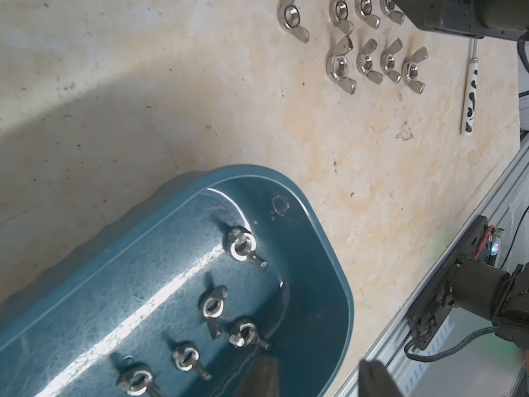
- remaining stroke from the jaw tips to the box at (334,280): 97 mm
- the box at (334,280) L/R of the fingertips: right
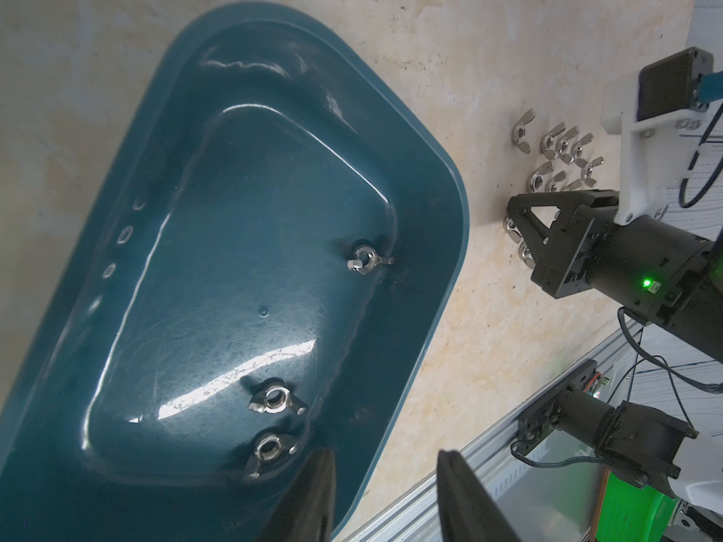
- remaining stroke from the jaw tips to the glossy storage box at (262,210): 116 mm
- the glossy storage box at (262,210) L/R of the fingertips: left
